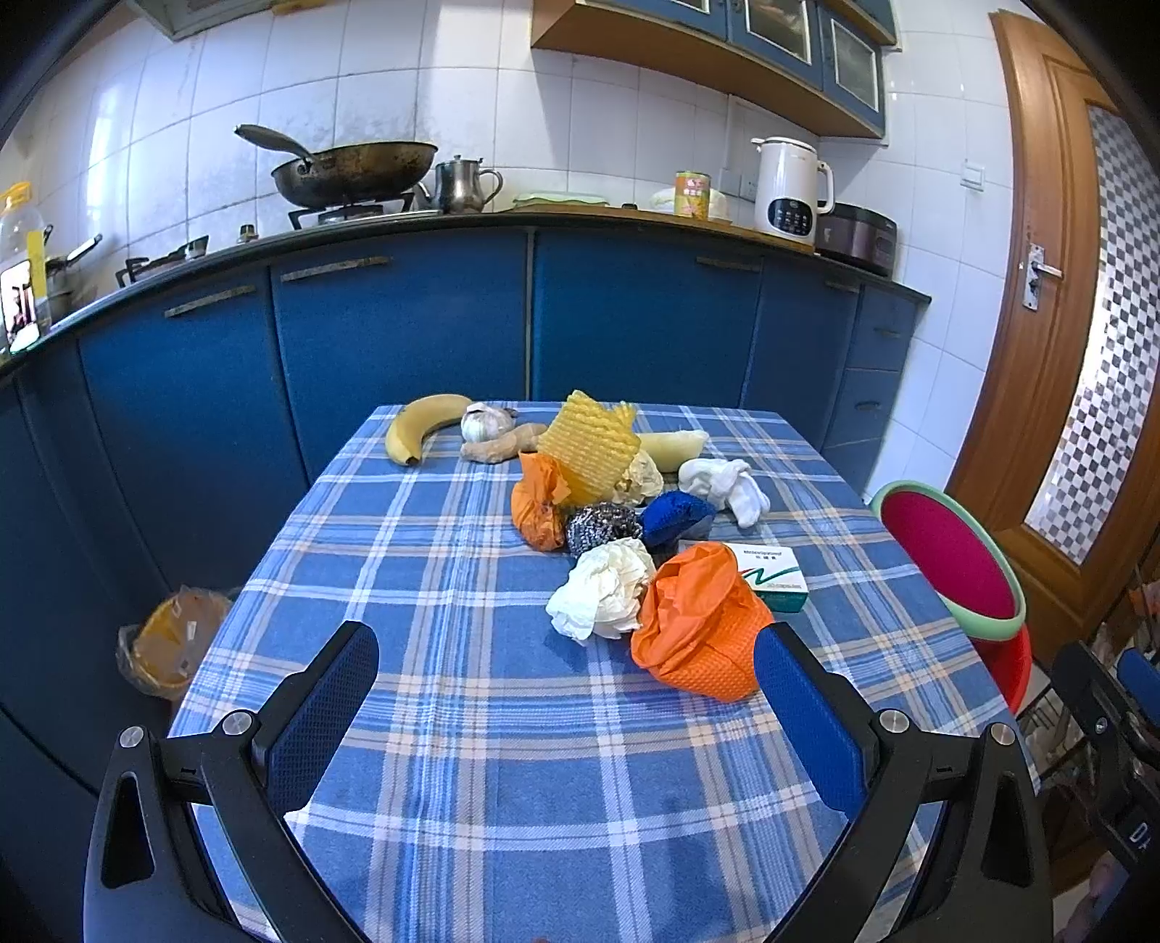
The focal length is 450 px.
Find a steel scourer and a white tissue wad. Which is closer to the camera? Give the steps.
Steel scourer: pixel (602, 526), depth ~ 27.9 cm
White tissue wad: pixel (602, 587), depth ~ 22.7 cm
Depths: 22.7 < 27.9
Answer: white tissue wad
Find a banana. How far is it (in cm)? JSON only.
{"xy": [416, 428], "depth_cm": 44.3}
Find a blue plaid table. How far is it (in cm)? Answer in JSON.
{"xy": [463, 726], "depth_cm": 20.3}
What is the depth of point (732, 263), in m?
0.710
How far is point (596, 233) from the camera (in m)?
0.603
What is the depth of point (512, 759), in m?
0.189
